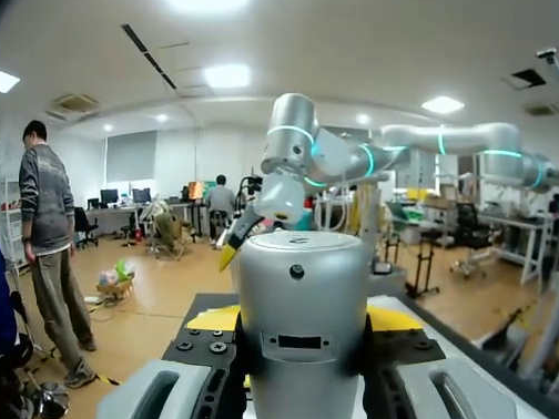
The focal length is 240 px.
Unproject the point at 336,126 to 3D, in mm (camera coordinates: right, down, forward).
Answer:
(1272, -1897, 5025)

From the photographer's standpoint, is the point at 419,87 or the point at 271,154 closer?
the point at 271,154

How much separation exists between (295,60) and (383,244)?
2.618 meters

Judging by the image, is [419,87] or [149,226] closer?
[419,87]

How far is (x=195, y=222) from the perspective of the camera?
4655 millimetres

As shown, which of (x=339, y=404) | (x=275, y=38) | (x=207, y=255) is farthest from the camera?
(x=207, y=255)

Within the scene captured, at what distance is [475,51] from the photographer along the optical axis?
1.399m

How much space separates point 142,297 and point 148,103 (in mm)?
3227

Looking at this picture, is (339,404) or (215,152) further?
(215,152)

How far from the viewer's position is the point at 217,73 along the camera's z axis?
2749 millimetres

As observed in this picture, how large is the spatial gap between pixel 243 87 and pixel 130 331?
11.469 ft

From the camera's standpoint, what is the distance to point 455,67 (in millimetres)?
1875

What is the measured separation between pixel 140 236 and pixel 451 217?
19.055 feet

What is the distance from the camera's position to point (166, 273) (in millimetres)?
2842

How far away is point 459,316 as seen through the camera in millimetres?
1429

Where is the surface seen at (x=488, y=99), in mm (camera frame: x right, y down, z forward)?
(3334, -1844, 2356)

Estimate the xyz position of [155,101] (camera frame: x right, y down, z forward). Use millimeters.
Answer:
(-2253, -1879, 3441)

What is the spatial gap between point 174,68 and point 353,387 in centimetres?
331.1

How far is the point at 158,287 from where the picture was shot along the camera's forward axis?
2378 millimetres

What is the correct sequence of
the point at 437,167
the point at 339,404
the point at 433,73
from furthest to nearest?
the point at 437,167
the point at 433,73
the point at 339,404

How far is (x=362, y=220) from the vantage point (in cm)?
227.4

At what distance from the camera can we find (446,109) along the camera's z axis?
335.0 cm

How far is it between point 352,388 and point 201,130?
5.283 m
